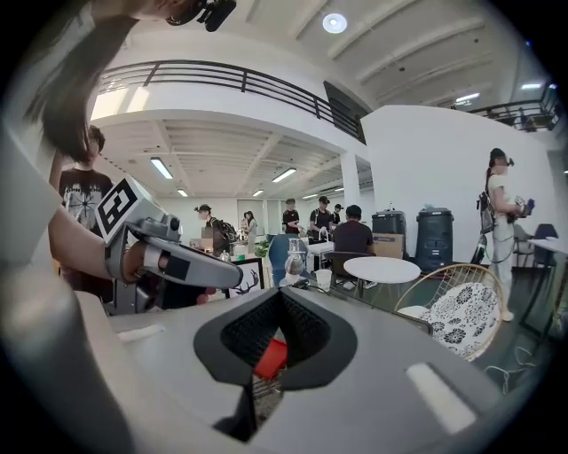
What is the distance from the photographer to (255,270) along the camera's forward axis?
1.615ft

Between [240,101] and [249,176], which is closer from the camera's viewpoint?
[240,101]

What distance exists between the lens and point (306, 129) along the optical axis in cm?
190.7

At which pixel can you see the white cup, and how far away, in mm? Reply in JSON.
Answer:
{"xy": [324, 279], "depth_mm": 557}

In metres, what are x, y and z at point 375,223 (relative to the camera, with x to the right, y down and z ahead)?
(1.715, -0.008, 2.162)

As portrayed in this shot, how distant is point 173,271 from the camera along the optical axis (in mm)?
98

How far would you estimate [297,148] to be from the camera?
280.8 centimetres

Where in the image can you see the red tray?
(271, 357)

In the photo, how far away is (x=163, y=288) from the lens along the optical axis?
4.00 inches

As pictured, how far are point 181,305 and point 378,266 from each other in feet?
3.255

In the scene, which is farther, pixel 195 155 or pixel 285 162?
pixel 285 162

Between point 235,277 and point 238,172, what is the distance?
4.283 m

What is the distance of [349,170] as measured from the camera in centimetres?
247.0

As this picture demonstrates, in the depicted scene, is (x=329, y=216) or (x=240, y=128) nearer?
(x=240, y=128)

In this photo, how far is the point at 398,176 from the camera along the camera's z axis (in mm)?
2123

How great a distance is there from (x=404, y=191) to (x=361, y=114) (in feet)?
10.772

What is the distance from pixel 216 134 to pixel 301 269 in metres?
2.685

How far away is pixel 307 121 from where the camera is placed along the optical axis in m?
1.917

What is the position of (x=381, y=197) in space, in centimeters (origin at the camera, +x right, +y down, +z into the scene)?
(217.2, -57.4, 252.3)
